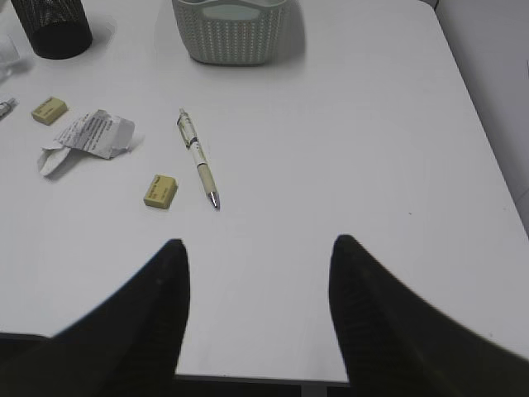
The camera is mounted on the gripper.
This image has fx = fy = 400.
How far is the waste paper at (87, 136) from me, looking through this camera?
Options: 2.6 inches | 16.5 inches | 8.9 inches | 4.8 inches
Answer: 16.5 inches
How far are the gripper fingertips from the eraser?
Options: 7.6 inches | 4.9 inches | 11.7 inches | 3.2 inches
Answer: 11.7 inches
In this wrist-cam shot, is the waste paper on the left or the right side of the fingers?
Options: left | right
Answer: left
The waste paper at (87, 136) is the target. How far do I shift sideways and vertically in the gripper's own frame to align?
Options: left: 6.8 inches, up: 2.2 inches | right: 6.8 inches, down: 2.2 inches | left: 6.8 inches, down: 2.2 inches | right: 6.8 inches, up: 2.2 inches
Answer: left: 6.8 inches, down: 2.2 inches
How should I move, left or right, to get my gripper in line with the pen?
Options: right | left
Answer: left
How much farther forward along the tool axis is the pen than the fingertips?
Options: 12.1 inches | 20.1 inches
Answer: 12.1 inches
